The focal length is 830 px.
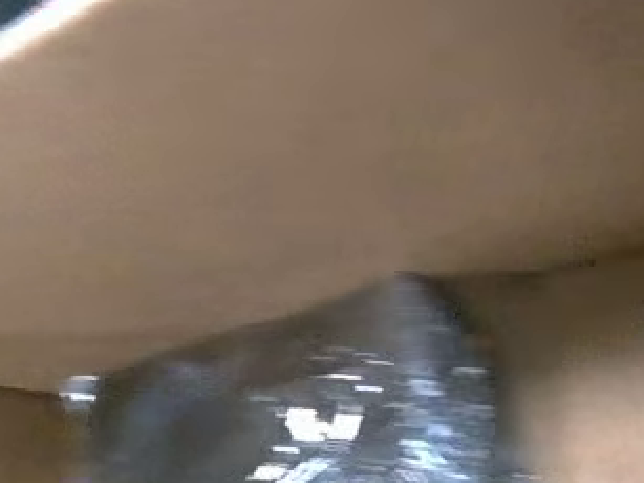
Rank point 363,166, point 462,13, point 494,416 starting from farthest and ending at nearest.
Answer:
point 494,416 → point 363,166 → point 462,13

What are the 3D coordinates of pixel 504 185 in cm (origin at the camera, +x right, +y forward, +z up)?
(3.9, 18.1, 1.2)

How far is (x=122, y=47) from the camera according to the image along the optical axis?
0.404 feet

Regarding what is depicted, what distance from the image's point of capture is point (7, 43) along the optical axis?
123 millimetres

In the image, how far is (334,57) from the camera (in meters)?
0.132

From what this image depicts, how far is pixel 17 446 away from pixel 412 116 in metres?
0.218

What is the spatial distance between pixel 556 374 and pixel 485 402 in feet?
0.068

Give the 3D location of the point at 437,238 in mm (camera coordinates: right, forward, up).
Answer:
(28, 207, 0)

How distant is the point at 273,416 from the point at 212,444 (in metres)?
0.026

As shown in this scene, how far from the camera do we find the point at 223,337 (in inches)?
10.59

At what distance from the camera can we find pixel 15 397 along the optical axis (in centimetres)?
30.2

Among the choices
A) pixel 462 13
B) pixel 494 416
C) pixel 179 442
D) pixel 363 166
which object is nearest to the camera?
pixel 462 13

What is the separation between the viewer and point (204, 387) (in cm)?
28.1

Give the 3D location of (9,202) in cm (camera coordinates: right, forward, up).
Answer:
(-6.3, 16.4, 0.8)

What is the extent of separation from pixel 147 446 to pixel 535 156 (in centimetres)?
18.3

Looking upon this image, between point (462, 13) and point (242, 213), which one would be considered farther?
point (242, 213)

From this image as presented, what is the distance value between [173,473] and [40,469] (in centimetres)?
5.9

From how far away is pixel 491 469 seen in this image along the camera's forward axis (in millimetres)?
223

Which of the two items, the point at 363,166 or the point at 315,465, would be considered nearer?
the point at 363,166

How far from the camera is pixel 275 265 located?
21.4cm

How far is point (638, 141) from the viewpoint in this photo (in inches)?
6.62

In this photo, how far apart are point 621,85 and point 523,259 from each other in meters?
0.081
